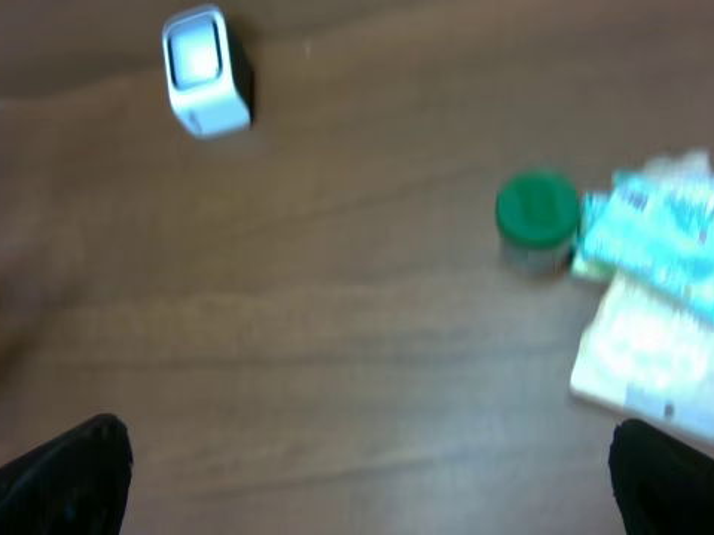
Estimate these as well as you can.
Give me the range from the camera to the surface at x=499, y=202. (Unit: metres) Digits only.
Answer: 0.390
Give me the depth of the surface at x=649, y=434. (Unit: metres) Digits only.
Answer: 0.081
Is the gap between the camera and the surface at x=332, y=140 smaller than 0.4 m?
Answer: No.
the camera and the surface at x=69, y=348 more than 1 m apart?
Answer: No.
Distance, the surface at x=515, y=214 to the surface at x=499, y=202? (Unit: metres) Digits only.
Answer: 0.017
Let me know the depth of the surface at x=515, y=214. (Unit: metres) Digits only.
Answer: 0.383
